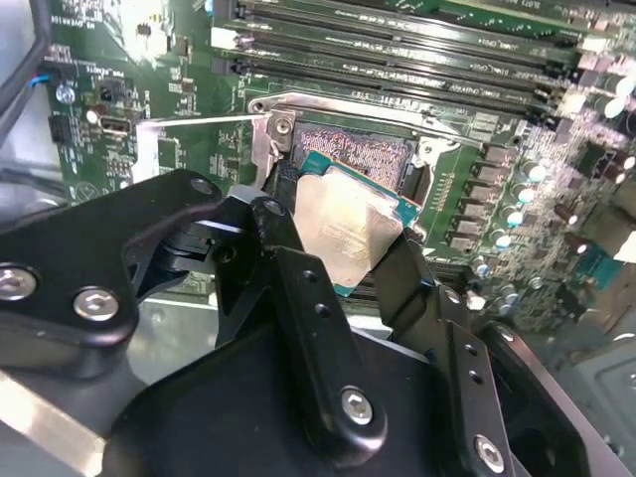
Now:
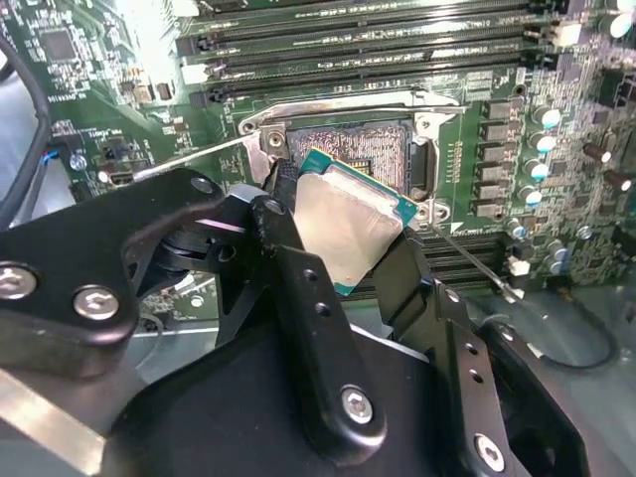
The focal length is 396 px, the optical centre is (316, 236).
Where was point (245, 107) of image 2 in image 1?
[261, 86]
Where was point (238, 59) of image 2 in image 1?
[267, 36]
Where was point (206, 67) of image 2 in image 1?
[236, 35]
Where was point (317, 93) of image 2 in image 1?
[335, 92]
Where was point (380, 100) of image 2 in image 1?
[391, 116]
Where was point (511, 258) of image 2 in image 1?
[469, 293]
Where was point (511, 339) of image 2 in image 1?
on the gripper
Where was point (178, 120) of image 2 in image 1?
[187, 80]
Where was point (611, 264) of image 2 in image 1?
[549, 317]
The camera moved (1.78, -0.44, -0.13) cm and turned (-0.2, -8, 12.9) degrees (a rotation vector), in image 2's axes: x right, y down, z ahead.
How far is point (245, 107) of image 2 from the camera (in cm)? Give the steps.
Same point in image 1: (261, 86)
Lens distortion: small
Corrected for the turn = (261, 86) rotated by (0.2, 8, -12.9) degrees = (284, 96)
Disparity in x = 284 − 245 = 39 px
Pixels from centre = 284 − 316 = -32 px
Depth = (focal length × move right − pixels from centre × move ahead) / disparity = (396 × 1.78 − (-32) × (-0.13)) / 39 = (704.88 − 4.16) / 39 = 700.72 / 39 = 18.0 cm
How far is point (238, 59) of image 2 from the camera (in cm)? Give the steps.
Same point in image 1: (267, 36)
Lens distortion: small
Corrected for the turn = (267, 36) rotated by (0.2, 8, -12.9) degrees = (279, 47)
Disparity in x = 279 − 238 = 41 px
Pixels from centre = 279 − 316 = -37 px
Depth = (focal length × move right − pixels from centre × move ahead) / disparity = (396 × 1.78 − (-37) × (-0.13)) / 41 = (704.88 − 4.81) / 41 = 700.07 / 41 = 17.1 cm
